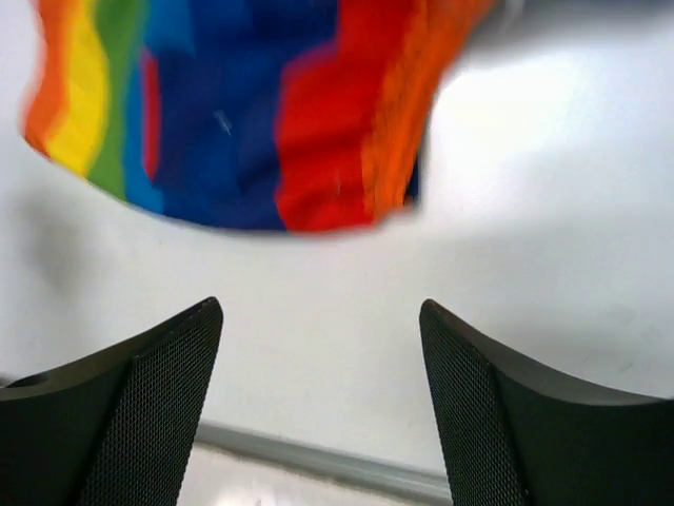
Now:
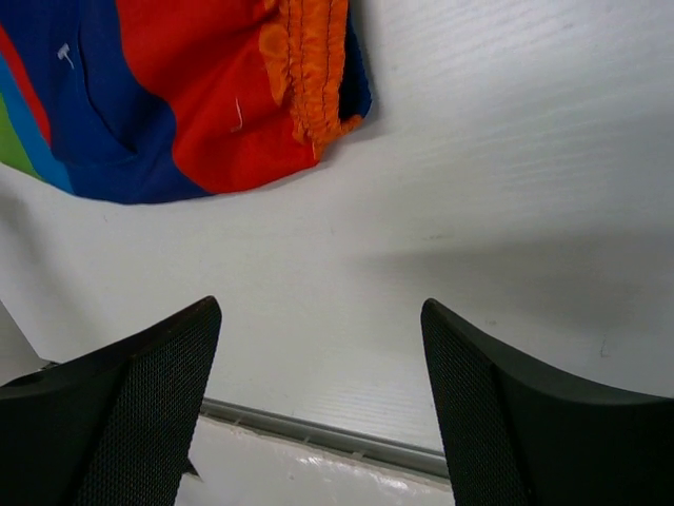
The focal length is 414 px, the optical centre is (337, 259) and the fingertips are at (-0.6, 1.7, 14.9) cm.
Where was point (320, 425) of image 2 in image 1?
[301, 445]
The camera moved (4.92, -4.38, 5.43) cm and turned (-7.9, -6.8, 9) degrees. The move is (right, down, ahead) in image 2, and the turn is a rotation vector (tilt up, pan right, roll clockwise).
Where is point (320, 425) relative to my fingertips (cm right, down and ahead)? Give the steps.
Match in image 1: (301, 445)
Lens distortion: small
Corrected for the turn = (301, 445) rotated by (7.9, 6.8, -9) degrees = (374, 380)
Shift in x = 374 - 320 = 54 px
Pixels from centre = 374 - 337 = 37 px
Depth = (focal length * move right - pixels from centre * move ahead) / shift = (414 * 4.92 - 37 * 5.43) / 54 = (2036.88 - 200.91) / 54 = 1835.97 / 54 = 34.0 cm
Right of the camera = (x - centre x) * depth / focal length = (320 - 337) * 34.0 / 414 = -1.4 cm
Down from the camera = (y - centre y) * depth / focal length = (425 - 259) * 34.0 / 414 = 13.6 cm
Offset = (right, down, depth) - fingertips = (-1.4, 13.6, 34.0) - (-0.6, 1.7, 14.9) = (-0.8, 11.9, 19.1) cm
Would the fingertips close on that exact spot? no
